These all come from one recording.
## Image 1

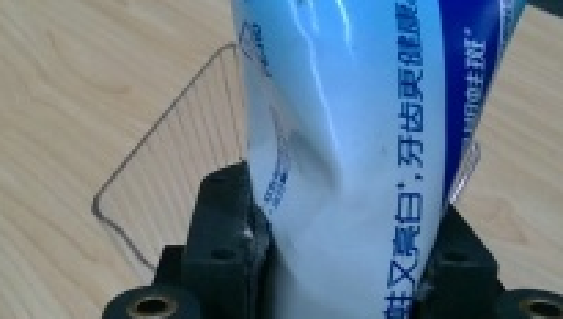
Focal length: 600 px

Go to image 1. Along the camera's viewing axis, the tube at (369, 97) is 73 mm out.
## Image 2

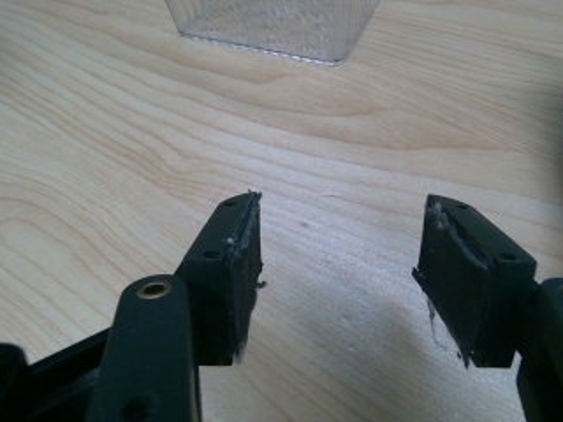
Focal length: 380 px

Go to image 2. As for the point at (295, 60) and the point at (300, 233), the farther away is the point at (295, 60).
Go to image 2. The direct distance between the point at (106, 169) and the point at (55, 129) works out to 43 mm.
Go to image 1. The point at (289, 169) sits 79 mm from the camera.
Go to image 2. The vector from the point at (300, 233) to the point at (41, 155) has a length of 125 mm.
